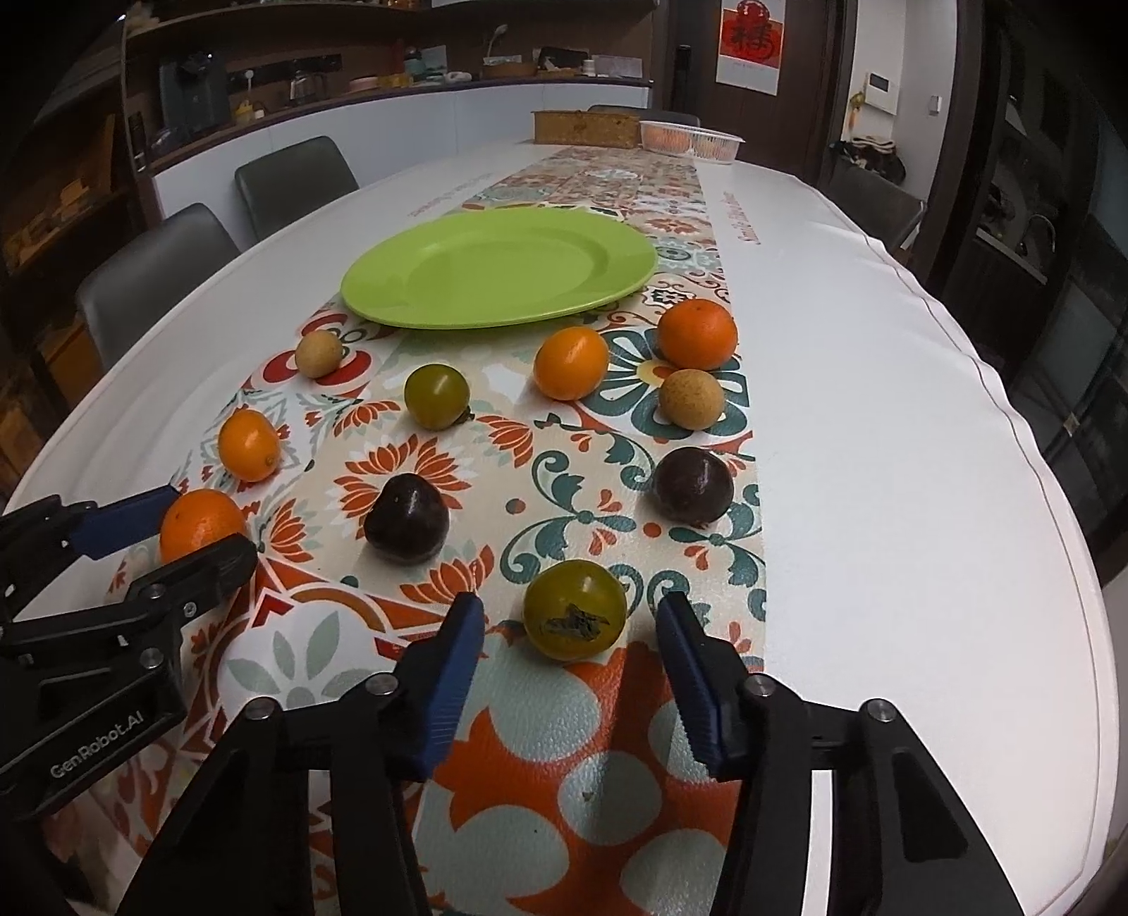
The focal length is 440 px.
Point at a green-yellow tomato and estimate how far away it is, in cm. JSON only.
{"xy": [575, 609], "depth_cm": 10.9}
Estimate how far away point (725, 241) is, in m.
0.358
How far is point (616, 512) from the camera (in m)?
0.158
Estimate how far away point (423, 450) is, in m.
0.176
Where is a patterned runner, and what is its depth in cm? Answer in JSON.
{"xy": [564, 739], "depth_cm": 10.8}
